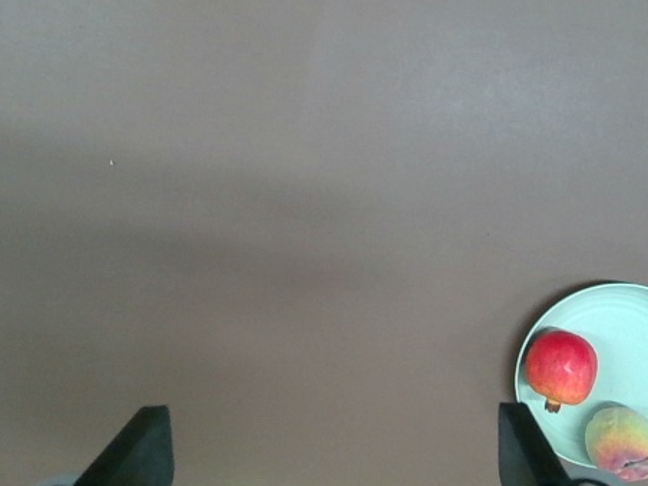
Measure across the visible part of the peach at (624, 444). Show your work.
Physical size: about 6.9 cm
Opposite edges: (611, 471), (639, 414)
Apparent size = sqrt((639 - 611)^2 + (471 - 414)^2) = 64 px
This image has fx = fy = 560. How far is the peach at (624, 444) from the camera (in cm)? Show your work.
Distance from the camera = focal length * physical size / apparent size = 560 * 6.9 / 64 = 60.4 cm
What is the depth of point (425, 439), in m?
0.675
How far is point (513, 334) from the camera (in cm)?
65.1
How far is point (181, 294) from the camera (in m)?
0.659
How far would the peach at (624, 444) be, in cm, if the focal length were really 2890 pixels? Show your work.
Distance from the camera = focal length * physical size / apparent size = 2890 * 6.9 / 64 = 311.6 cm
